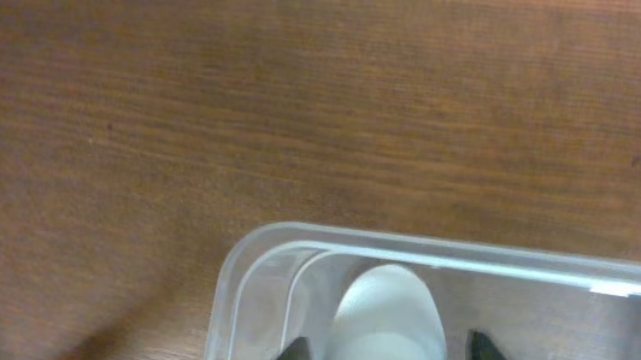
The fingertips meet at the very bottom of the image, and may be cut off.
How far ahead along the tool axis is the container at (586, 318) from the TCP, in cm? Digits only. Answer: 7.3
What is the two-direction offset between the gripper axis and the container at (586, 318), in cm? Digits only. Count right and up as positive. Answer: (9.9, -4.7)
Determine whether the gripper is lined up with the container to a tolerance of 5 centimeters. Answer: Nope
